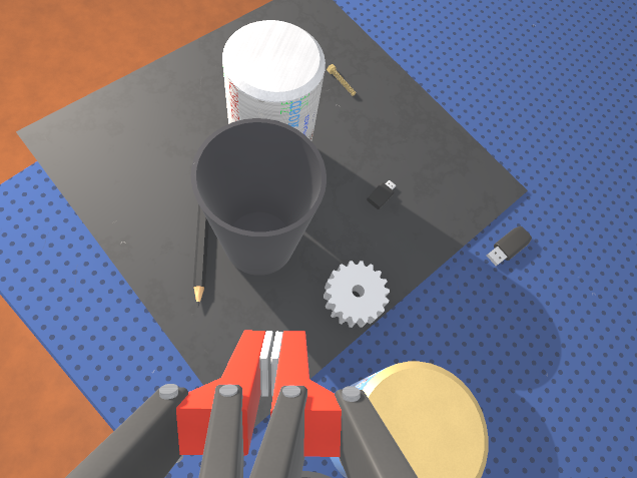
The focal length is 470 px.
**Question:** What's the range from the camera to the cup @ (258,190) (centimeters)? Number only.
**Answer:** 36.3

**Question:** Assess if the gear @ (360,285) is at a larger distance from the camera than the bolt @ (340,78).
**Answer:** no

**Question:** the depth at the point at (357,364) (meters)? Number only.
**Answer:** 0.360

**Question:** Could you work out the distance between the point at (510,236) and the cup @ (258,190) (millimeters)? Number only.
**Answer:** 218

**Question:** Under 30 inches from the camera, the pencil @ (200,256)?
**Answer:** yes

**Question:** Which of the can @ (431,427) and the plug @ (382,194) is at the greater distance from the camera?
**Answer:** plug

